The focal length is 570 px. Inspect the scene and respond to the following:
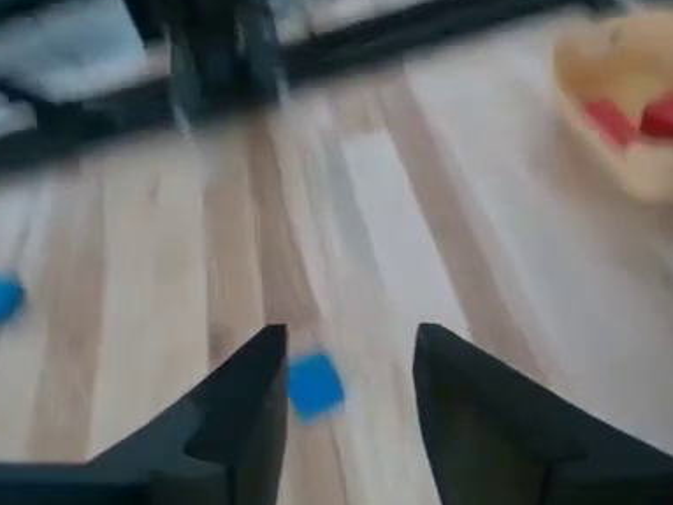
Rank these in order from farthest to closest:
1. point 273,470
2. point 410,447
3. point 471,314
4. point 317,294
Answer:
1. point 317,294
2. point 471,314
3. point 410,447
4. point 273,470

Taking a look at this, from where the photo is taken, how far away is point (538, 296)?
37.9 centimetres

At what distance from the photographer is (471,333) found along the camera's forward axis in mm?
371

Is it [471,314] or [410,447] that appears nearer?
[410,447]

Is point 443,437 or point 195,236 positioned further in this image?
point 195,236

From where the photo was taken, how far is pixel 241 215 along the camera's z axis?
0.49 meters

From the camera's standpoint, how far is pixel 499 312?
377 mm

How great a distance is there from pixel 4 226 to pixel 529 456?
1.965 ft

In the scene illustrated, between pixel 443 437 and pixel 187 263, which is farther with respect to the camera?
pixel 187 263

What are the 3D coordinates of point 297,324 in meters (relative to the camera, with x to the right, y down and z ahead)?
(-0.028, 0.051, 0.400)

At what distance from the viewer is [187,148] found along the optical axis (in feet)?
1.86

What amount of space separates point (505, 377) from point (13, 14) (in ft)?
3.24

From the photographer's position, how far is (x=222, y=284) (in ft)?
1.44

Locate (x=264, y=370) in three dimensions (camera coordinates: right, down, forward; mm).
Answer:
(-11, 17, 84)

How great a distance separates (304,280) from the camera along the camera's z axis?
16.77 inches

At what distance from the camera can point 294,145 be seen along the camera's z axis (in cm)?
53.5

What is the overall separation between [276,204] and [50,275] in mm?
209

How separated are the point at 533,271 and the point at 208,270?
24.2 centimetres

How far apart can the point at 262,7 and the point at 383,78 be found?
0.463 ft

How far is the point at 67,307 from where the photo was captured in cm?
45.6

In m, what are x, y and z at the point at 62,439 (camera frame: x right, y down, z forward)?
(-0.187, 0.127, 0.375)

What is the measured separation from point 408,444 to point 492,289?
0.12 meters

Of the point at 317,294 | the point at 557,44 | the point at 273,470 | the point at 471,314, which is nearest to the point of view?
the point at 273,470
